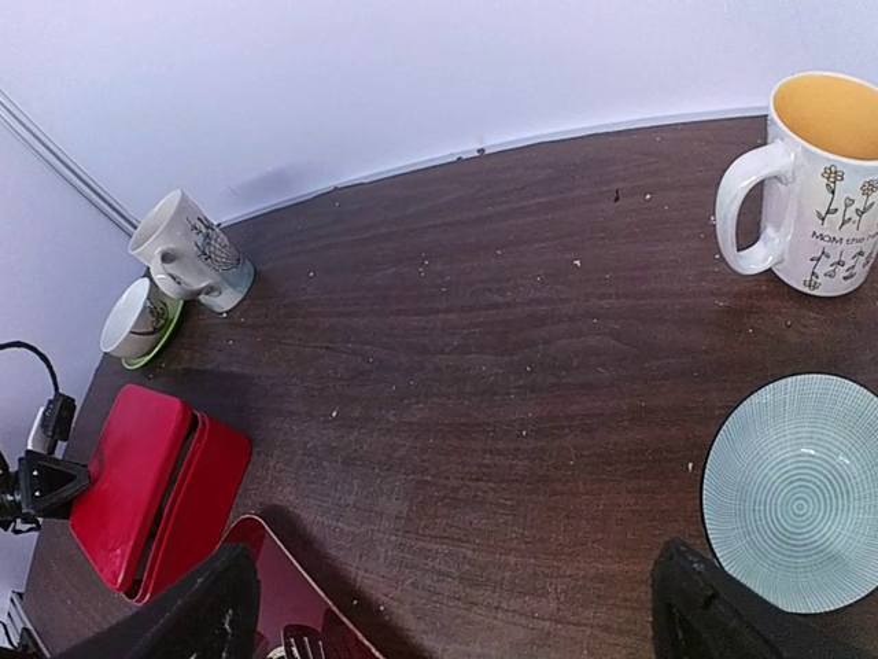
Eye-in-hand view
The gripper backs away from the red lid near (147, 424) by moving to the right.
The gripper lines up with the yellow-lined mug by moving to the right.
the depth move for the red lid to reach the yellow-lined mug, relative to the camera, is closer
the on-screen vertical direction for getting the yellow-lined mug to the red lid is down
